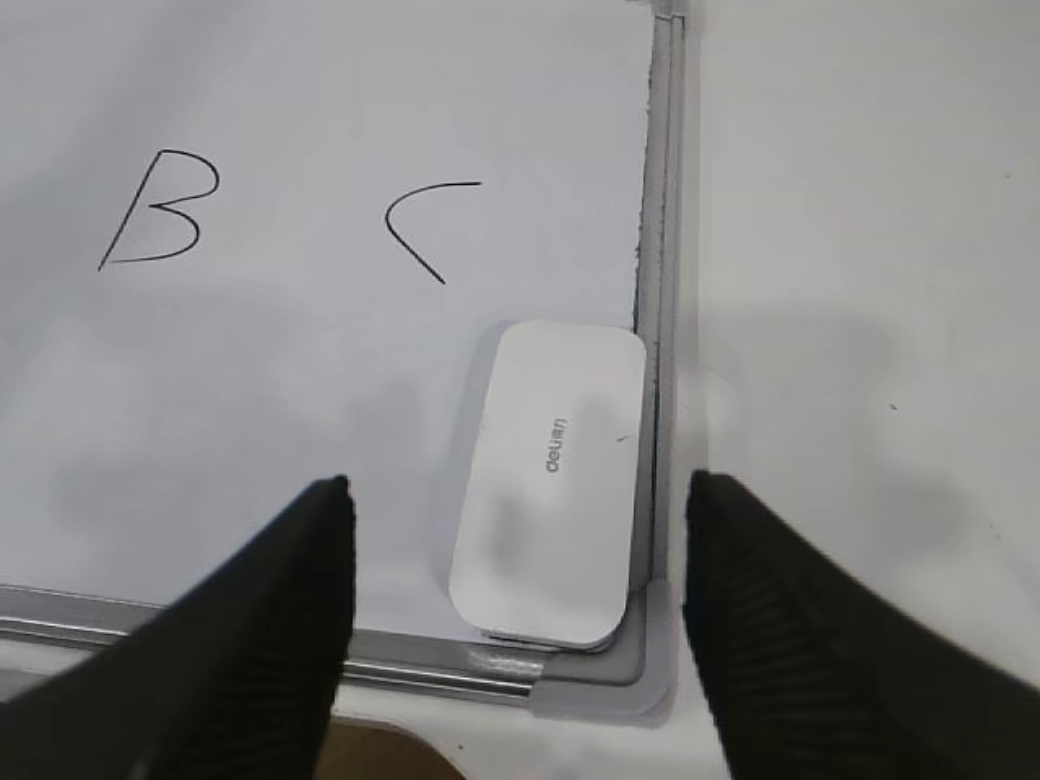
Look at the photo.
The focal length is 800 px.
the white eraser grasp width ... 6 cm
